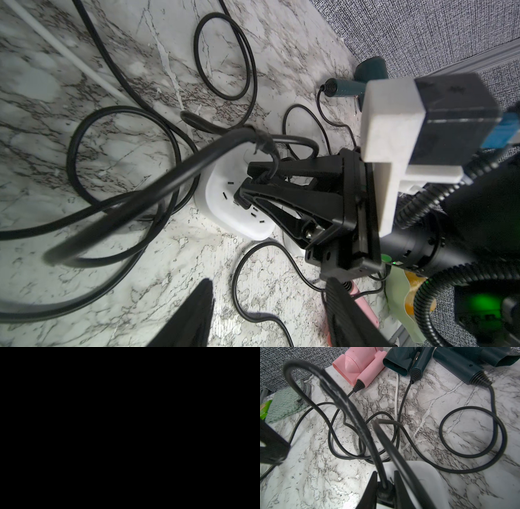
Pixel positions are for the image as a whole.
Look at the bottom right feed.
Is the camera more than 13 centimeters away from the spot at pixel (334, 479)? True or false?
True.

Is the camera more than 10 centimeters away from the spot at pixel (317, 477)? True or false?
True.

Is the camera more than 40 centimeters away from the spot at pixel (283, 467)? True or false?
False.

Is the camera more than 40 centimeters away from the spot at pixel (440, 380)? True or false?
False.

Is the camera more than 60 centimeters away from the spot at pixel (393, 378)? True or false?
False.

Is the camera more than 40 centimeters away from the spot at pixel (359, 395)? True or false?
False.

